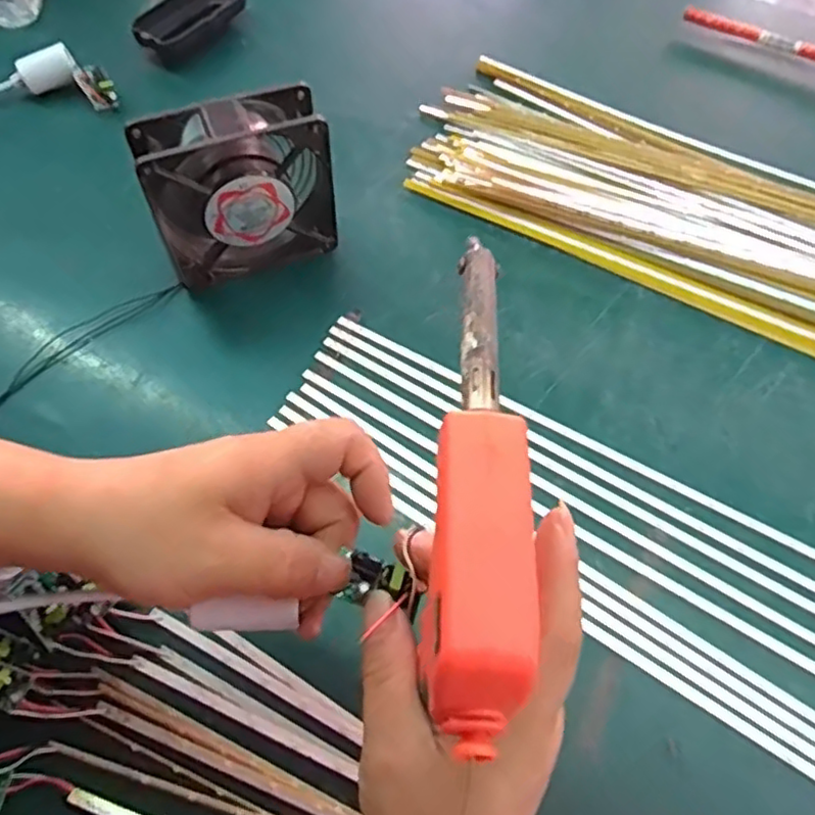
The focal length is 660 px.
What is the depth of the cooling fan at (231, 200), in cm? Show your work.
Opposite edges: (144, 197), (330, 140)
Actual span ≈ 13.4 cm
Span in the image = √((330 − 144)² + (197 − 140)²) = 195 px
Distance from the camera = focal length × actual span / span in the image = 660 × 13.4 / 195 = 45.4 cm
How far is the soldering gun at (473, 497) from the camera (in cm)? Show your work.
Opposite edges: (477, 238), (473, 759)
Actual span ≈ 16.9 cm
Span in the image = √((477 − 473)² + (759 − 238)²) = 521 px
Distance from the camera = focal length × actual span / span in the image = 660 × 16.9 / 521 = 21.4 cm
